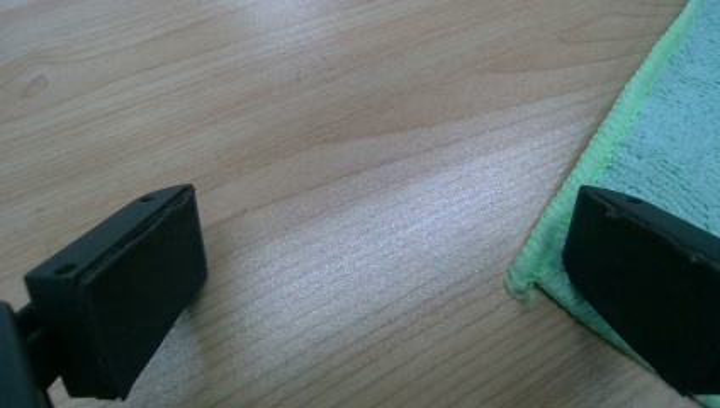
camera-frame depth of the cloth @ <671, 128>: 102 mm
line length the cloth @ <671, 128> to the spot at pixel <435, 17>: 81 mm
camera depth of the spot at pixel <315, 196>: 104 mm
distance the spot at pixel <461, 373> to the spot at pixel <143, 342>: 68 mm
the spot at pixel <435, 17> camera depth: 132 mm
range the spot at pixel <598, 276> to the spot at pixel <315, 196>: 71 mm
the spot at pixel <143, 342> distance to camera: 65 mm
